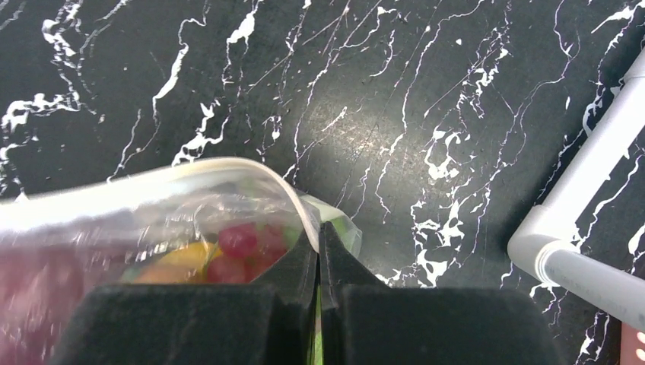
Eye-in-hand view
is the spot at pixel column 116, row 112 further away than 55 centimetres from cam No.
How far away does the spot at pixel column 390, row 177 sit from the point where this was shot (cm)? Approx. 27.0 centimetres.
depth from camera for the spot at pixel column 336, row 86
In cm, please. Approx. 26.1 centimetres.
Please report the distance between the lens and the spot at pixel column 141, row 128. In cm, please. Approx. 26.3 centimetres.
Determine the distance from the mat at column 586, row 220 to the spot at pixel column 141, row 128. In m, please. Approx. 0.376 metres.
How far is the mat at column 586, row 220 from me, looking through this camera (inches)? Approx. 10.9 inches.
